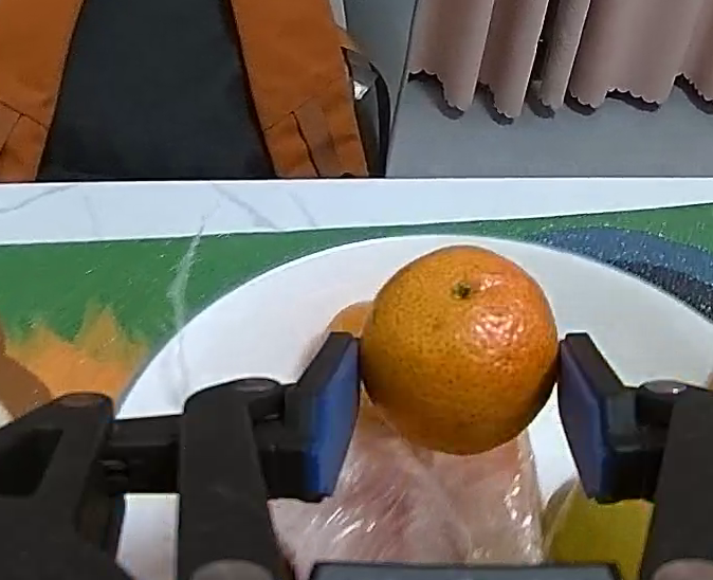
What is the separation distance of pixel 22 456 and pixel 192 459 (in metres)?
0.024

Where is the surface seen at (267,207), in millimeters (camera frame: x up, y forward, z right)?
(33, 318, -36)

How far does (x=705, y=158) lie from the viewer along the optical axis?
159.2cm

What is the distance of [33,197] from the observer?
30.9cm

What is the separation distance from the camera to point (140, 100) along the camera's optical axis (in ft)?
1.567

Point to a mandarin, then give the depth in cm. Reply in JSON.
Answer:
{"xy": [461, 350], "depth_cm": 13.5}

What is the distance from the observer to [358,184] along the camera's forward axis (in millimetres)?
331

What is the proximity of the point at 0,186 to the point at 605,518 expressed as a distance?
26.8cm

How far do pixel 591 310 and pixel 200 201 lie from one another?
0.532ft

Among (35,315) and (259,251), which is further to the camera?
(259,251)

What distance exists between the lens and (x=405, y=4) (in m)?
0.557

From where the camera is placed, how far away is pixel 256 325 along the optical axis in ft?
0.757

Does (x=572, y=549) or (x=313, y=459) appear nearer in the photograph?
(x=313, y=459)

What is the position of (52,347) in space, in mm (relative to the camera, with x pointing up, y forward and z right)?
(-23, 261, -106)

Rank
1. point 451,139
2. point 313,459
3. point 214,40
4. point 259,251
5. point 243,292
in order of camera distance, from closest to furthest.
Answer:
point 313,459 → point 243,292 → point 259,251 → point 214,40 → point 451,139

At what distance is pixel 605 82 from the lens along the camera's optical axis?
1609mm

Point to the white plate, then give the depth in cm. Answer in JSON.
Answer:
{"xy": [218, 338], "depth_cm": 22.5}

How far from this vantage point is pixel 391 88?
23.35 inches

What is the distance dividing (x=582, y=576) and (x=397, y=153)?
1.485 meters
